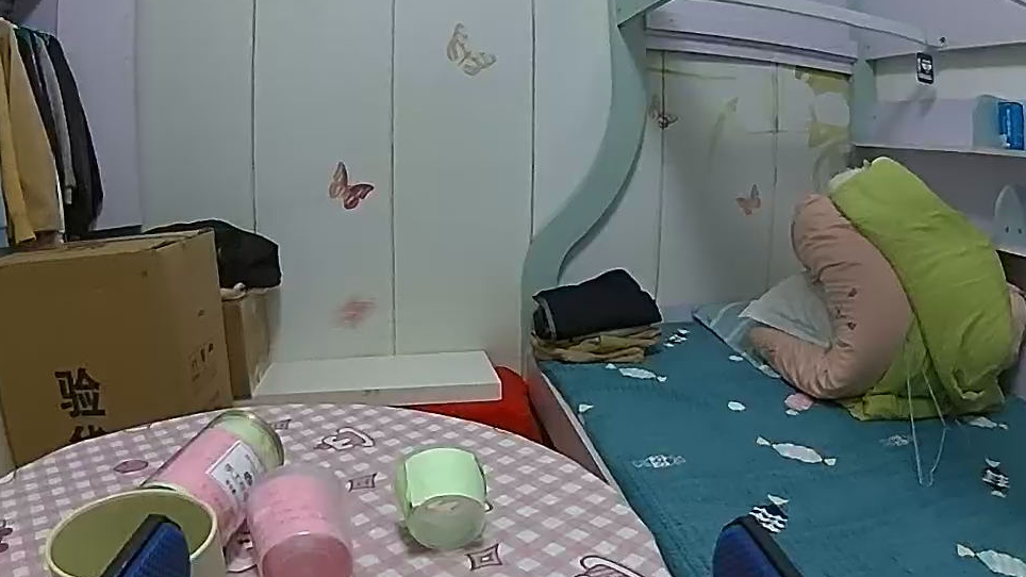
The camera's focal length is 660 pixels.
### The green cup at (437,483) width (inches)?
2.2

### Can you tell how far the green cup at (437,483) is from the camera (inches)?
16.0

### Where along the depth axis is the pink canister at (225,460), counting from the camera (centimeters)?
41.9

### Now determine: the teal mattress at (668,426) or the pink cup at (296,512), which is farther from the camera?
teal mattress

